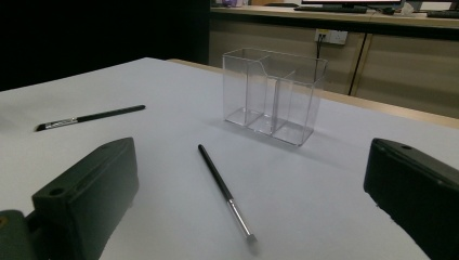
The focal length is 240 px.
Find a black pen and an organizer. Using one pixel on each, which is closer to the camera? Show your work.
Black pen: at (48, 126), depth ≈ 34.3 cm
Organizer: at (273, 80), depth ≈ 28.6 cm
Comparison: 28.6 < 34.3
Closer to the camera: organizer
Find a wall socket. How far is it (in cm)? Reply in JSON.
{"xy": [335, 36], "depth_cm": 130.8}
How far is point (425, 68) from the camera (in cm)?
116.3
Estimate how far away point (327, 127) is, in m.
0.348
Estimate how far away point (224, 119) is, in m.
0.367
